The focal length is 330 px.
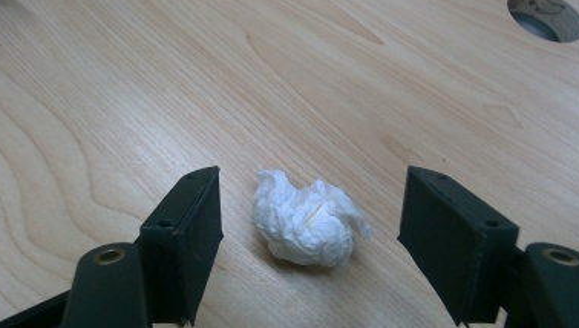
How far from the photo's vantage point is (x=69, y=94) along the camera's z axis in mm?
152

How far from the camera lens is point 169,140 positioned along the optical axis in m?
0.146

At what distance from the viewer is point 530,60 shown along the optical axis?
0.642ft

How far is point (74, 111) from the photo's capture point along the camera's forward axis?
0.148 meters

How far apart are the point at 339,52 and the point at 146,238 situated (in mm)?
149

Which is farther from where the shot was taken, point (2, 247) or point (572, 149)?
point (572, 149)

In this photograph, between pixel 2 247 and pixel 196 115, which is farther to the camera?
pixel 196 115

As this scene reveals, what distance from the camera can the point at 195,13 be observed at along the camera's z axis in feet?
0.605

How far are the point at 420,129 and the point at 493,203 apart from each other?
4.6 cm

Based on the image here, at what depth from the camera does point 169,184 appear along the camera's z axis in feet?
0.448

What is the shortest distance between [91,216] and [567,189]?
21.0 centimetres

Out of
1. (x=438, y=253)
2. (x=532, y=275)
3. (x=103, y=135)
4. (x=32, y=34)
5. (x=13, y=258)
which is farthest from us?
(x=32, y=34)

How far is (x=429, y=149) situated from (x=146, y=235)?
0.442 feet

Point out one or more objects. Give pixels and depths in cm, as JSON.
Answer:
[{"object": "crumpled white tissue ball", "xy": [308, 221], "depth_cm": 10.9}]

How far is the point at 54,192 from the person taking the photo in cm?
13.0

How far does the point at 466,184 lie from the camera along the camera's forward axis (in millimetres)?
152

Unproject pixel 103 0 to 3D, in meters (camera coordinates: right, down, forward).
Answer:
(-0.103, -0.090, 0.182)

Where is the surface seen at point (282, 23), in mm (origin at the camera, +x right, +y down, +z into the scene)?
(-4, -79, 188)
